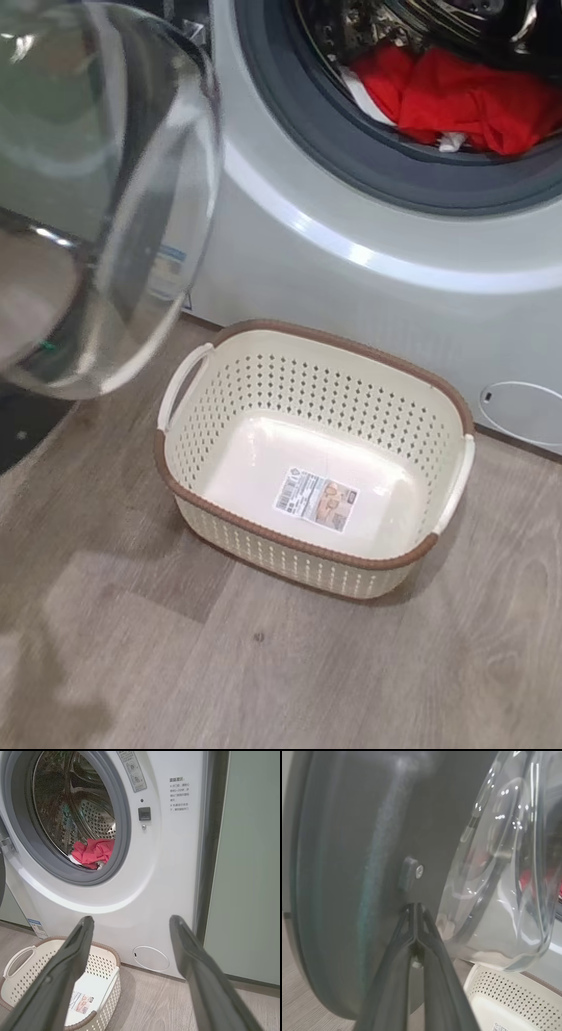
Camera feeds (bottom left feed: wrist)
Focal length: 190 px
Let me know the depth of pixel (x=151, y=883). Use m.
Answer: The camera is 0.425 metres from pixel (x=151, y=883).
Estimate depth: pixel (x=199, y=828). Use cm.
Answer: Depth: 33.9 centimetres.
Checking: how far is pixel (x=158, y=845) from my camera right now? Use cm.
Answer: I'd say 38.2 centimetres.
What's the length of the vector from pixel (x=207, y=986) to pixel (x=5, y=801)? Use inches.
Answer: Around 23.9 inches.
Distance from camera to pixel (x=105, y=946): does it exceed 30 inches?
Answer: nope
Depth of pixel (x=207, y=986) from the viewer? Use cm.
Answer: About 6.6 centimetres from the camera.
